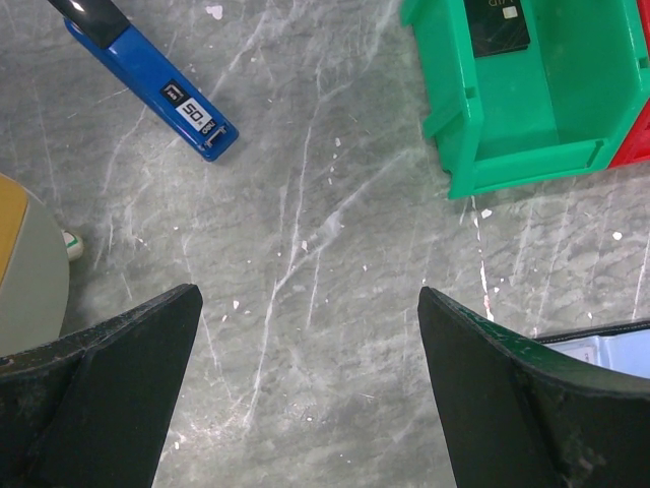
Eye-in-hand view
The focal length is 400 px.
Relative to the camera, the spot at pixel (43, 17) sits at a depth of 291 millimetres.
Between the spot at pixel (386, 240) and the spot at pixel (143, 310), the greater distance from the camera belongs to the spot at pixel (386, 240).
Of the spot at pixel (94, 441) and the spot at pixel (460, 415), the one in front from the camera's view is the spot at pixel (94, 441).
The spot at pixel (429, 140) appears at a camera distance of 310 millimetres.
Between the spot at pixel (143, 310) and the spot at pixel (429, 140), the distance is 259 millimetres.
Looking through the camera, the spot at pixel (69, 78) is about 291 millimetres away.
